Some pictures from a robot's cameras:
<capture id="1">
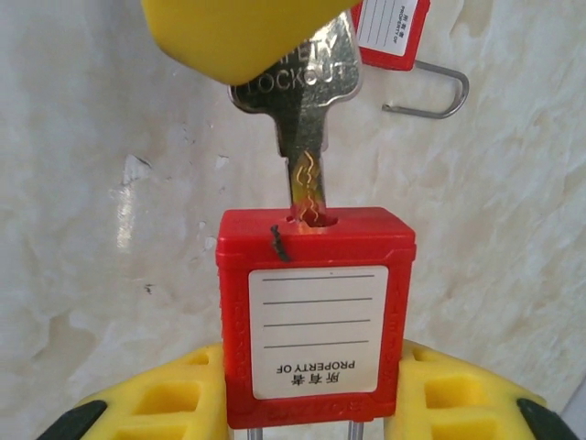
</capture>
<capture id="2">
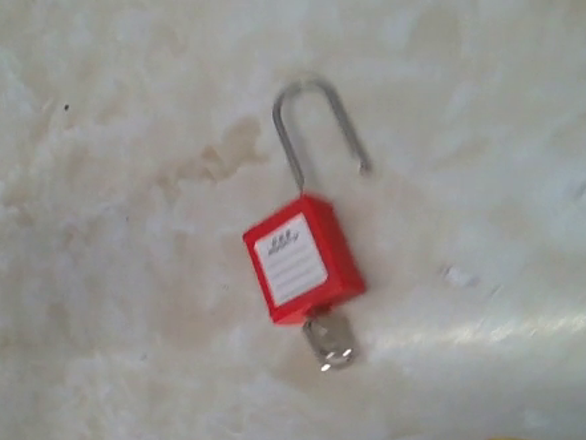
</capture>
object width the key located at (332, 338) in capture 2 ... 1.9cm
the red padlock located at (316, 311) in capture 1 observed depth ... 7.0cm
